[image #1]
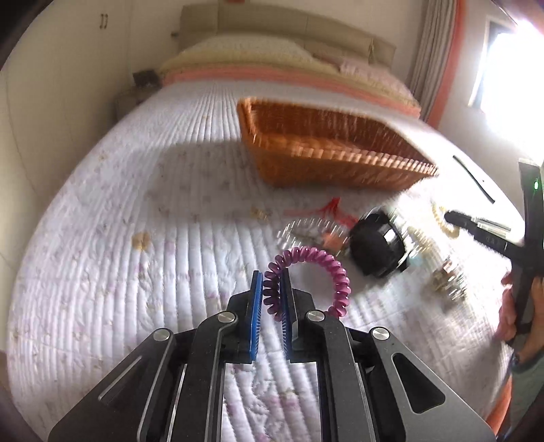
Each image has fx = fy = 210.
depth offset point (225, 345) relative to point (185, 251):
-3.9 inches.
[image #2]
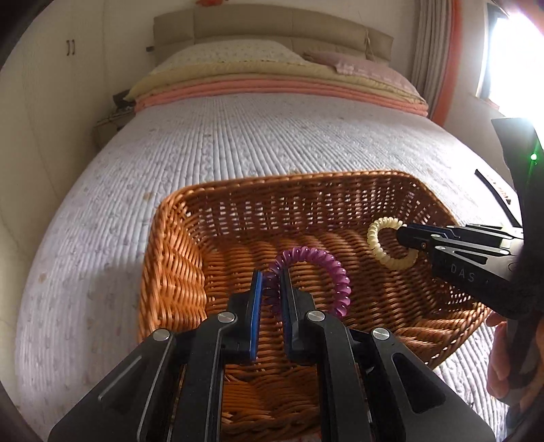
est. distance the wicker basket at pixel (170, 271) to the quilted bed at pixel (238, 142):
12.6 inches.
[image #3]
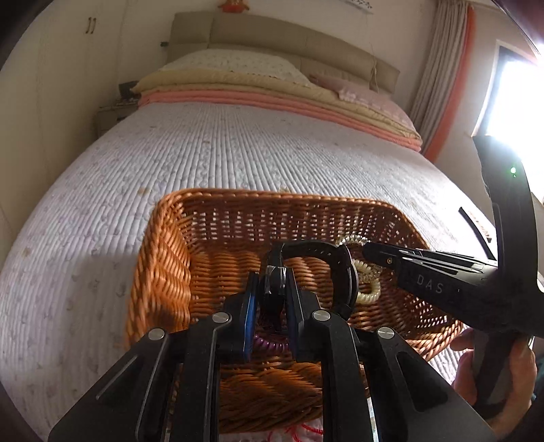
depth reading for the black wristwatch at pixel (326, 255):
5.4 inches.
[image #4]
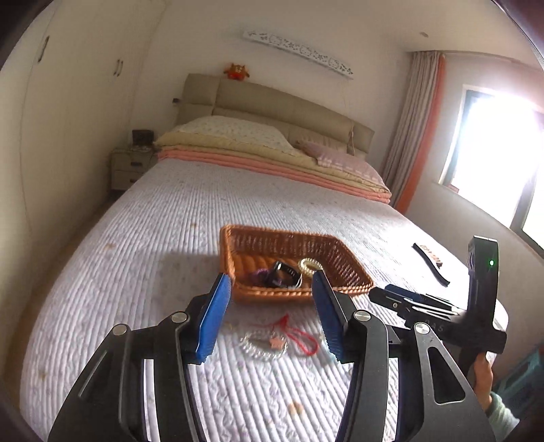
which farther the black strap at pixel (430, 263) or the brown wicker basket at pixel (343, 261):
The black strap.
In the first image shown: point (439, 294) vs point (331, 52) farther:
Point (331, 52).
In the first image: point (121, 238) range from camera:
6.2 inches.
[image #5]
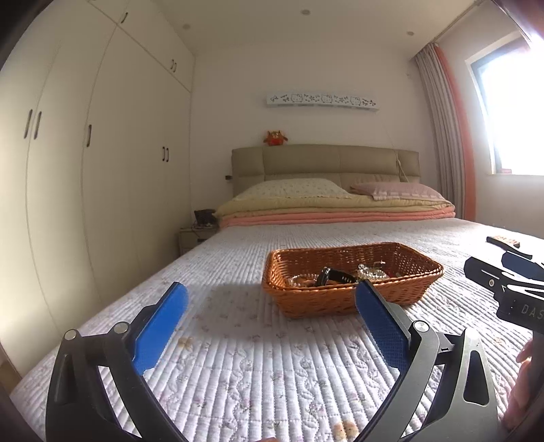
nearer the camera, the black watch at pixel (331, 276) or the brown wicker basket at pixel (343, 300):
The brown wicker basket.
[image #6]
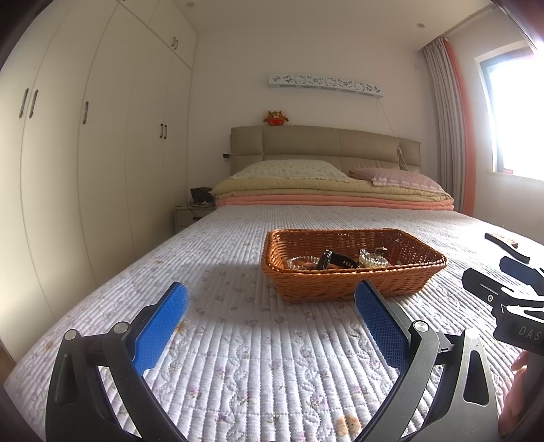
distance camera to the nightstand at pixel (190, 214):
66.6 inches.
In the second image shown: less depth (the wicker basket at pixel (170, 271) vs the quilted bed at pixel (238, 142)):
The wicker basket.
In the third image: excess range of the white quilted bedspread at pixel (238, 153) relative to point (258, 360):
11.3 inches.
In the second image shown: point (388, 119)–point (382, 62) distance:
44.9 inches.
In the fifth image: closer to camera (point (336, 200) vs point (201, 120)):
Point (336, 200).
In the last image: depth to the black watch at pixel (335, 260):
12.4 inches.
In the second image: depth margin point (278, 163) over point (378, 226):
6.2 inches.
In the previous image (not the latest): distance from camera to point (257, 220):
48.2 inches.
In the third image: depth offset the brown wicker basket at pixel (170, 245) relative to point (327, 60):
-39.7 inches.
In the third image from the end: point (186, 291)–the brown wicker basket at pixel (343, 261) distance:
13.2 inches.
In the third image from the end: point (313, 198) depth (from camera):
40.4 inches.
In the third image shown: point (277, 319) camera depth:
4.2 inches.
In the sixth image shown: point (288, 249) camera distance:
15.8 inches.
